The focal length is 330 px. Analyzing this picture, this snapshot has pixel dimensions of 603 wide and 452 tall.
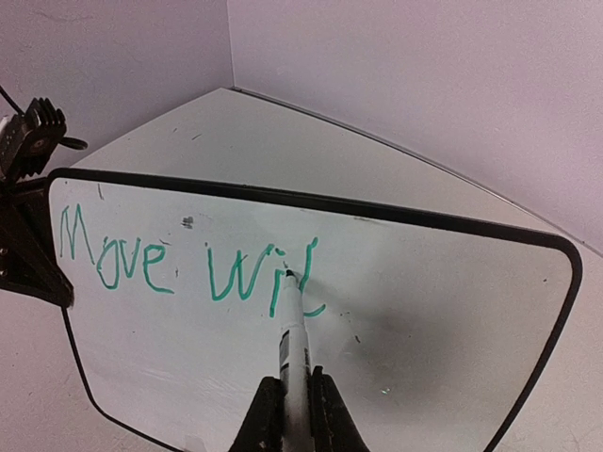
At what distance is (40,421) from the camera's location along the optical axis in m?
0.217

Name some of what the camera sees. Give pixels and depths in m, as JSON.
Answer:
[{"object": "slim white-barrelled marker", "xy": [294, 344], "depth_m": 0.096}]

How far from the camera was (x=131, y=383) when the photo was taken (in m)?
0.183

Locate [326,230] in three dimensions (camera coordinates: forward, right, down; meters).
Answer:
(0.129, 0.013, 0.001)

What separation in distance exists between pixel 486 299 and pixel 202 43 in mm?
773

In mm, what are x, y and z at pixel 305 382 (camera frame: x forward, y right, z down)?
(85, 3, 44)

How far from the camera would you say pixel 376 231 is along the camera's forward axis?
12.4 cm

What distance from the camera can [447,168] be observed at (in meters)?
0.526

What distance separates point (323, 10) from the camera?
50.7 cm

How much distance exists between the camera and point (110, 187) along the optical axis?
148mm

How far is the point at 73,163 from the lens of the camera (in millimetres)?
546

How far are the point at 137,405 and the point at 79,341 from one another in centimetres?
6.1

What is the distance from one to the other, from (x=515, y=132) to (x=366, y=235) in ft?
1.438

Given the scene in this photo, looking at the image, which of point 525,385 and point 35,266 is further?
point 35,266

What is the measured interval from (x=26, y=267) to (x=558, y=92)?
1.995 feet

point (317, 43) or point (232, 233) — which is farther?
point (317, 43)

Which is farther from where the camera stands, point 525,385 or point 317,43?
point 317,43

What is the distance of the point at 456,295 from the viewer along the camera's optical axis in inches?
4.82
